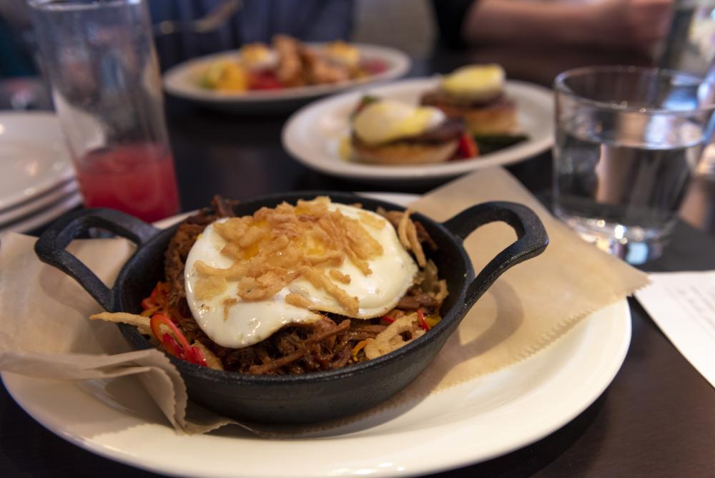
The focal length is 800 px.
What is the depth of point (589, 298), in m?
0.383
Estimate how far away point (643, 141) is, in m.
0.488
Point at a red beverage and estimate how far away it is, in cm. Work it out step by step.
Position in the image: (130, 180)
Opposite edges: (75, 168), (176, 189)
Apparent size = sqrt((176 - 75)^2 + (189 - 168)^2) = 103 px
Physical size: about 6.7 cm
Distance = focal length * physical size / apparent size = 800 * 6.7 / 103 = 52.0 cm
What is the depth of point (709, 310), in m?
0.414
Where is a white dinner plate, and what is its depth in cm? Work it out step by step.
Position in the image: (333, 127)
Opposite edges: (284, 139), (552, 124)
Apparent size = sqrt((552 - 284)^2 + (139 - 124)^2) = 268 px
Physical size: about 22.9 cm
Distance = focal length * physical size / apparent size = 800 * 22.9 / 268 = 68.4 cm
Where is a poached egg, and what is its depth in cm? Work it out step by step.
Position in the image: (394, 121)
Opposite edges: (352, 126), (445, 116)
Apparent size = sqrt((445 - 352)^2 + (126 - 116)^2) = 94 px
Physical size: about 7.1 cm
Distance = focal length * physical size / apparent size = 800 * 7.1 / 94 = 60.4 cm
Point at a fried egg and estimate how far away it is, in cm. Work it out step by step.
Position in the image: (283, 313)
Opposite edges: (189, 306), (416, 265)
Apparent size = sqrt((416 - 189)^2 + (306 - 265)^2) = 231 px
Physical size: about 10.4 cm
Distance = focal length * physical size / apparent size = 800 * 10.4 / 231 = 36.0 cm
